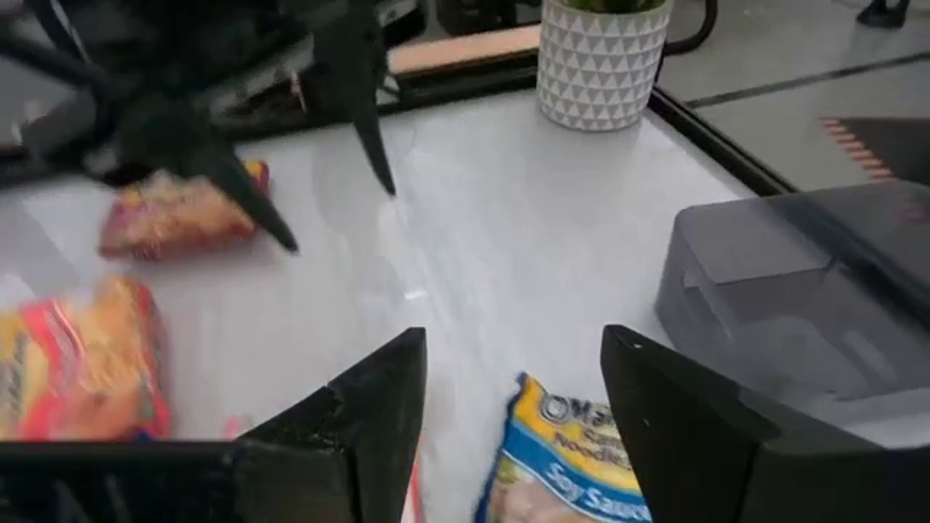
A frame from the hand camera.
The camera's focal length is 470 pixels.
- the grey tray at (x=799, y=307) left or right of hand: Right
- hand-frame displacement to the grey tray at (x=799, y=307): 24.5 cm right, 10.1 cm down, 22.9 cm forward
